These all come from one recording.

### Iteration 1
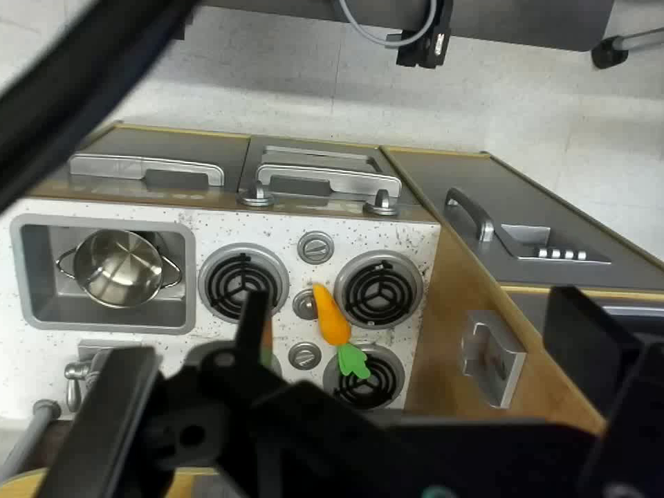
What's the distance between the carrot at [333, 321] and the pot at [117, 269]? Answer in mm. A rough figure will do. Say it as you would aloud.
Three hundred twenty-seven millimetres

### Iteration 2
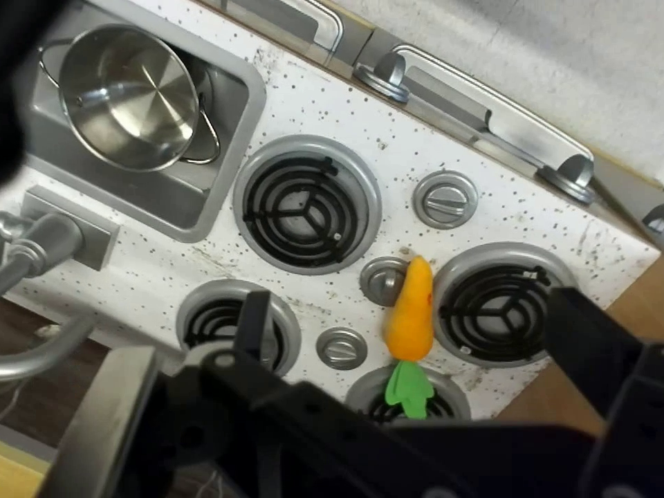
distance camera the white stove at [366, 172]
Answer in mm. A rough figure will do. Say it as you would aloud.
Four hundred thirty-three millimetres
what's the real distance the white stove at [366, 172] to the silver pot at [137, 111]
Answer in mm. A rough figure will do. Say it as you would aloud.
Two hundred sixteen millimetres
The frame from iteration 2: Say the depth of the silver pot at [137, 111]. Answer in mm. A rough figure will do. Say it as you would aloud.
Four hundred fifty-nine millimetres
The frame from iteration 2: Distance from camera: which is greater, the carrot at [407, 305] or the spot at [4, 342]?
The spot at [4, 342]

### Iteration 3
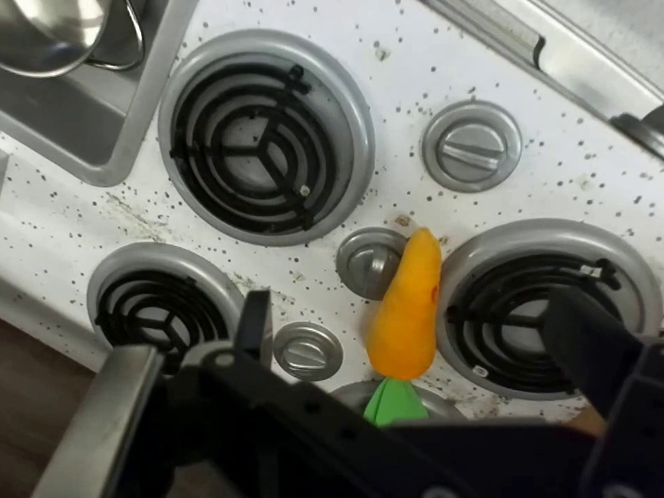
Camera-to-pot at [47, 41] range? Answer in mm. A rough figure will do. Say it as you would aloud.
Three hundred eighteen millimetres
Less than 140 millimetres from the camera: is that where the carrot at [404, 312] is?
No

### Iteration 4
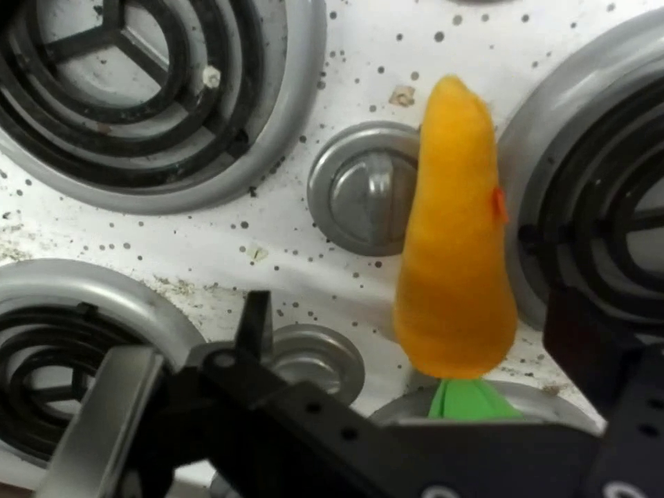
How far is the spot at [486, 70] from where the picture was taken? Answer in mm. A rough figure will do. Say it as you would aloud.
One hundred seventy-one millimetres
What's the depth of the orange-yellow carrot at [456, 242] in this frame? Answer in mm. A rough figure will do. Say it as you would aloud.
One hundred sixty millimetres
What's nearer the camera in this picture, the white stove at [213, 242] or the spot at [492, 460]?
The spot at [492, 460]

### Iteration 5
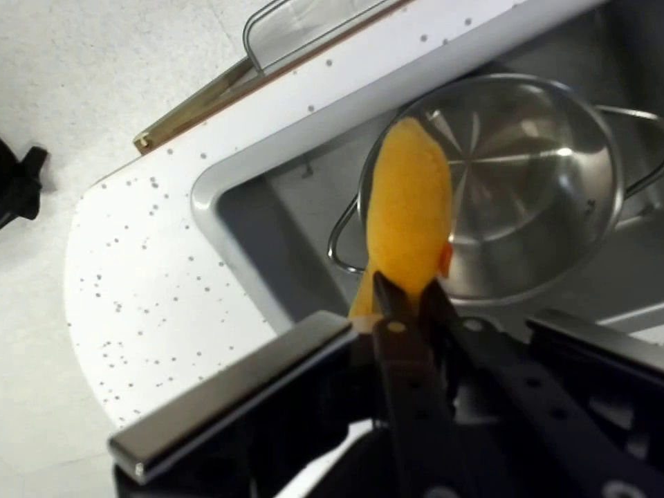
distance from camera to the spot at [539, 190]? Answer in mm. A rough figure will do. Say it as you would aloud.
Two hundred sixty-three millimetres
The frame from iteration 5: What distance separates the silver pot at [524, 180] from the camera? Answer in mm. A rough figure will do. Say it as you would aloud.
Two hundred sixty-two millimetres
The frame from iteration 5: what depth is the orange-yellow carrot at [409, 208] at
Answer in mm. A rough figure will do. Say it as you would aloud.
One hundred fifty millimetres
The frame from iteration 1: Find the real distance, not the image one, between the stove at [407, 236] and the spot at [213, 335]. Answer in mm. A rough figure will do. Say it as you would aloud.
Three hundred thirty-four millimetres
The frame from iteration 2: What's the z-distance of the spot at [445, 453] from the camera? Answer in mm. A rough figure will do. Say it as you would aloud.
Eighty-eight millimetres
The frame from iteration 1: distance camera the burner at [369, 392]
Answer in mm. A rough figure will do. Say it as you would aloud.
Eight hundred thirty millimetres
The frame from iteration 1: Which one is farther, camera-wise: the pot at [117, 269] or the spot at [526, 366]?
The pot at [117, 269]
